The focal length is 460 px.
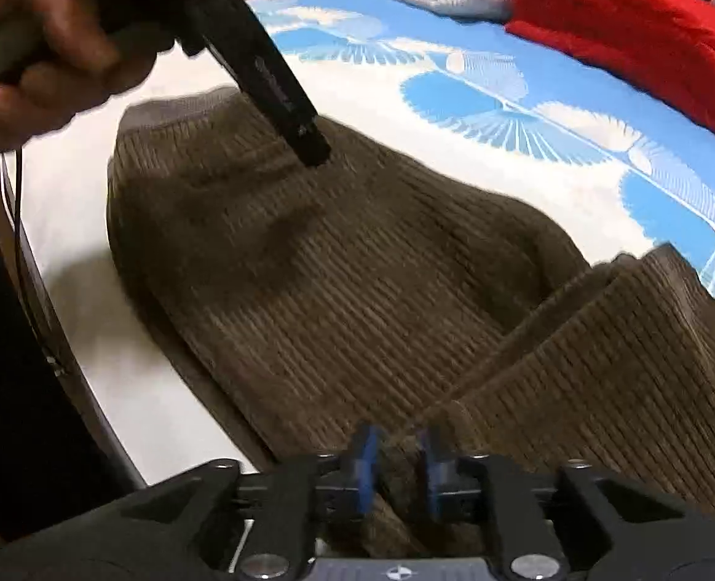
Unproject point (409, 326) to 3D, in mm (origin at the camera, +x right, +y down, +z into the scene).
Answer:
(27, 19, 236)

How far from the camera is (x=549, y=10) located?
76.7 centimetres

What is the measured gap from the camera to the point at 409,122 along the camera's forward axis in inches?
17.96

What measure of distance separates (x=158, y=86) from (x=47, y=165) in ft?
0.643

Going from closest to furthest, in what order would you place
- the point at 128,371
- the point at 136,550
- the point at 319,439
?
the point at 136,550, the point at 319,439, the point at 128,371

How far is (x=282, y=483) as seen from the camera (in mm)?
82

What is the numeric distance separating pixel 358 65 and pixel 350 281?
43.8 cm

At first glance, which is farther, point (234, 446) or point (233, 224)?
point (233, 224)

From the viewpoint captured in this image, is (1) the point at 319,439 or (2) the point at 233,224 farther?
(2) the point at 233,224

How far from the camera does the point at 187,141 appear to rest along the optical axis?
1.030ft

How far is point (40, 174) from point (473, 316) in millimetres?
404

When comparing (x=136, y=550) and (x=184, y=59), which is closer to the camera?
(x=136, y=550)

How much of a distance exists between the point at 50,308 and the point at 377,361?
211mm

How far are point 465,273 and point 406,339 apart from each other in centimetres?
5.6

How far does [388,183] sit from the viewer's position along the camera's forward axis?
0.315 m

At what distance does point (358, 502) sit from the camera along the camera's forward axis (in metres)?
0.088

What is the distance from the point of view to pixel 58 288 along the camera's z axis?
0.255 metres

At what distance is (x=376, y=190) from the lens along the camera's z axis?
0.312 meters

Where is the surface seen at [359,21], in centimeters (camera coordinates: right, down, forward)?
(-0.7, -51.9, 77.7)

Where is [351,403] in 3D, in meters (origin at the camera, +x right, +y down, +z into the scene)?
(-0.003, 0.051, 0.205)

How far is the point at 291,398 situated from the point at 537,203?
277 millimetres

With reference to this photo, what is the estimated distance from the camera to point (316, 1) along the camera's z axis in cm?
90.7

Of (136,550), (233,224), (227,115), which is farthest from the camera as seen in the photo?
(227,115)
